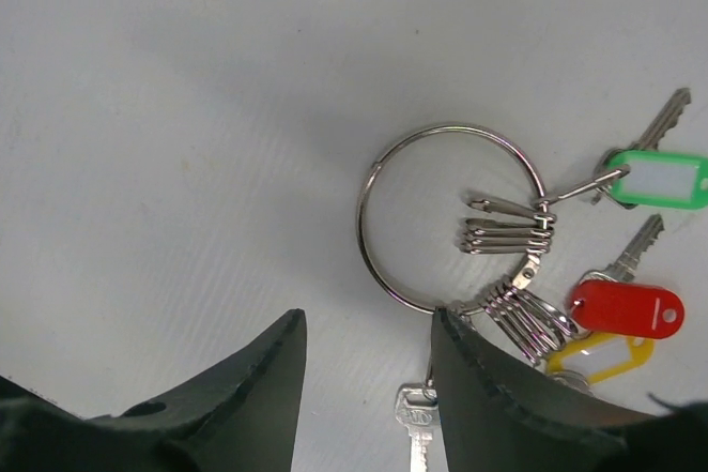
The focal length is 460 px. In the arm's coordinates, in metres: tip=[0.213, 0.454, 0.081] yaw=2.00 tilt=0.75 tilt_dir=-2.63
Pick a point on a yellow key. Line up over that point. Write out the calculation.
Yellow key: at (602, 355)
Going straight down, the gripper lands at: (379, 282)
Offset right in the image ≈ 0.101 m
Offset up in the image ≈ -0.033 m
Image right, in the arm's axes = (cos(yaw), sin(yaw)) = (cos(2.00), sin(2.00)) = (-0.416, 0.909)
Image up, in the arm's axes = (-sin(yaw), cos(yaw)) = (-0.909, -0.416)
Move = offset right × image right + offset up × image up = 0.101 × (-0.416, 0.909) + (-0.033) × (-0.909, -0.416) = (-0.012, 0.106) m
New position = tip + move = (0.213, 0.454) + (-0.012, 0.106) = (0.201, 0.560) m
Length of the move = √((-0.012)² + 0.106²) = 0.107 m
Lined up to begin with (within 0.02 m)? 0.107 ≥ 0.02, so no
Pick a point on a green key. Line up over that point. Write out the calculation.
Green key: at (672, 181)
Going straight down, the gripper lands at: (379, 282)
Offset right in the image ≈ 0.123 m
Offset up in the image ≈ 0.045 m
Image right, in the arm's axes = (cos(yaw), sin(yaw)) = (cos(2.00), sin(2.00)) = (-0.416, 0.909)
Image up, in the arm's axes = (-sin(yaw), cos(yaw)) = (-0.909, -0.416)
Move = offset right × image right + offset up × image up = 0.123 × (-0.416, 0.909) + 0.045 × (-0.909, -0.416) = (-0.092, 0.093) m
New position = tip + move = (0.213, 0.454) + (-0.092, 0.093) = (0.121, 0.547) m
Length of the move = √((-0.092)² + 0.093²) = 0.131 m
Lined up to begin with (within 0.02 m)? 0.131 ≥ 0.02, so no
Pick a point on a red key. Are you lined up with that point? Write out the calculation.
Red key: at (627, 309)
Going straight down, the gripper lands at: (379, 282)
Offset right in the image ≈ 0.107 m
Offset up in the image ≈ -0.011 m
Image right, in the arm's axes = (cos(yaw), sin(yaw)) = (cos(2.00), sin(2.00)) = (-0.416, 0.909)
Image up, in the arm's axes = (-sin(yaw), cos(yaw)) = (-0.909, -0.416)
Move = offset right × image right + offset up × image up = 0.107 × (-0.416, 0.909) + (-0.011) × (-0.909, -0.416) = (-0.035, 0.102) m
New position = tip + move = (0.213, 0.454) + (-0.035, 0.102) = (0.178, 0.556) m
Length of the move = √((-0.035)² + 0.102²) = 0.108 m
Lined up (within 0.02 m)? 0.108 ≥ 0.02, so no
